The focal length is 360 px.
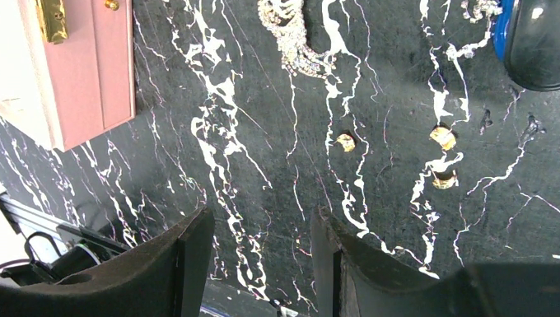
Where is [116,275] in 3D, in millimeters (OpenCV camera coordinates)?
(-35, 25, 74)

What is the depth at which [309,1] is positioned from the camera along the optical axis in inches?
8.40

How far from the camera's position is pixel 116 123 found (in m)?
0.33

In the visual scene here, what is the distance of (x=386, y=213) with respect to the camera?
0.26 meters

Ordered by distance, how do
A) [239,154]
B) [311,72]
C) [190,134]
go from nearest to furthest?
[311,72]
[239,154]
[190,134]

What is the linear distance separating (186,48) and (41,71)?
0.10 meters

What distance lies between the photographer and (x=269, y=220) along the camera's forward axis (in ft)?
1.06

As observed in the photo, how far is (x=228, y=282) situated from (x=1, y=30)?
320 millimetres

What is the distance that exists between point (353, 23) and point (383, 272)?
16.7cm

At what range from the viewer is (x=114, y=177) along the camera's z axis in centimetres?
43.4

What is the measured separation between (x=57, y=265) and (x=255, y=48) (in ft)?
1.62

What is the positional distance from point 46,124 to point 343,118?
9.05 inches

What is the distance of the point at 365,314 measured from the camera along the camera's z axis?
0.06 m

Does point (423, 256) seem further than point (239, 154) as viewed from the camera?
No

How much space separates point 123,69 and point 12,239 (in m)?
0.69

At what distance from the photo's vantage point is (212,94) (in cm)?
28.8

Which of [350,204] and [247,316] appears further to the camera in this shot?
[247,316]

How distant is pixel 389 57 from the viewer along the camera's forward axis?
0.20 m

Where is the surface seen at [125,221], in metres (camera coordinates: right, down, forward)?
(-0.210, 0.086, 0.480)

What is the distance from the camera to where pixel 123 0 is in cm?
27.6

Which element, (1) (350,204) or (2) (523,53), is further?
(1) (350,204)

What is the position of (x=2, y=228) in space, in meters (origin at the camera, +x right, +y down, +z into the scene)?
(-0.594, 0.150, 0.748)

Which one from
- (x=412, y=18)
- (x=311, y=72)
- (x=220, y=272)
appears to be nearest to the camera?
(x=412, y=18)
